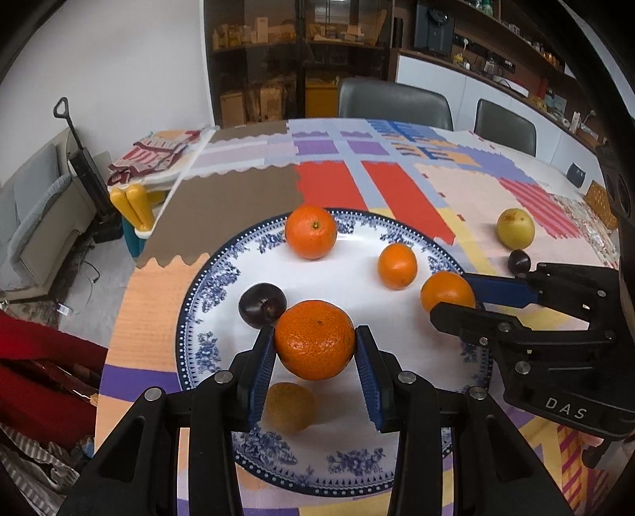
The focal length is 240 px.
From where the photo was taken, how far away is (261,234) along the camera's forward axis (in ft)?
0.66

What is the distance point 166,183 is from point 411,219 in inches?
39.81

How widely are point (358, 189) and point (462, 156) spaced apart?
1.022 feet

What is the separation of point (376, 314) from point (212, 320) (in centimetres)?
11.1

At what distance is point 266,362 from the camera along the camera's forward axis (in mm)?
92

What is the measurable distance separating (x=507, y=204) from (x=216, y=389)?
0.42 metres

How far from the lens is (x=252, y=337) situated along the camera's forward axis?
14.9 cm

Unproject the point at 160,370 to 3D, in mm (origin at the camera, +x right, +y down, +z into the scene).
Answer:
(-103, 68, 130)

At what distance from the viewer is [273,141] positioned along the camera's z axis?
1.258 ft

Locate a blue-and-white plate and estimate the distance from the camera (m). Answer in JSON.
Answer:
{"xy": [189, 317], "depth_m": 0.145}

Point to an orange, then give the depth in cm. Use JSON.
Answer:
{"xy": [315, 345], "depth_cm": 10.0}

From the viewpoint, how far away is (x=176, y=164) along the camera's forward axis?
883mm

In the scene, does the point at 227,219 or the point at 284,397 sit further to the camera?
the point at 227,219

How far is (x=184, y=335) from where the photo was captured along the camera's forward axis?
0.447 feet

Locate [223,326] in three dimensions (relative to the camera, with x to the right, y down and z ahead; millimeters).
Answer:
(-60, 37, 149)

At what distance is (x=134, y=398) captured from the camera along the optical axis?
11.3 cm

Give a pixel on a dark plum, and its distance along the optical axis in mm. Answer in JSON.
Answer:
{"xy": [259, 303], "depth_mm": 140}

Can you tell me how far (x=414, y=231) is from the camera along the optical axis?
20.4 cm

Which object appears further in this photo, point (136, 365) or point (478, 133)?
point (478, 133)

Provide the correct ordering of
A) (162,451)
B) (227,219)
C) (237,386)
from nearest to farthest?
(162,451)
(237,386)
(227,219)
